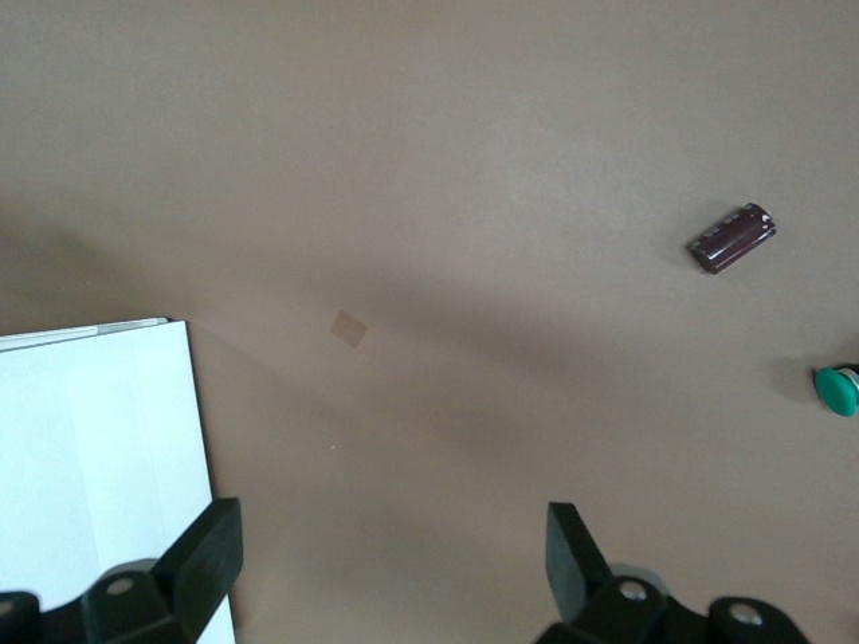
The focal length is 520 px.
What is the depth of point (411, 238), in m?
0.450
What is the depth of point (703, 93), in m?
0.392
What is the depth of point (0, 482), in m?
0.301
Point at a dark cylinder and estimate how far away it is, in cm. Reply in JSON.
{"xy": [732, 239], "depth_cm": 38.0}
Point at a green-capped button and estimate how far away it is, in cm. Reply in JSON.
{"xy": [840, 391], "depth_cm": 38.3}
